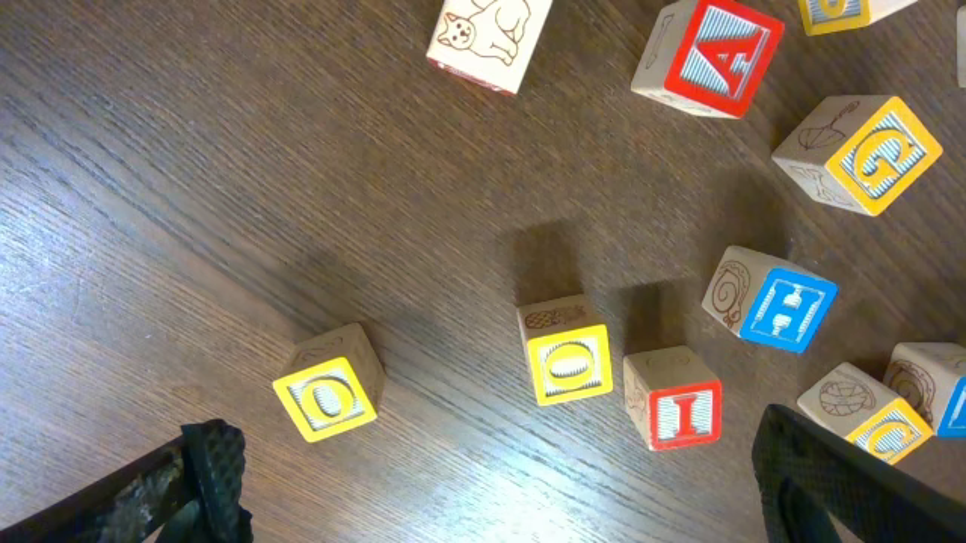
gap fingertips the yellow cube @ (562, 325) = 99mm
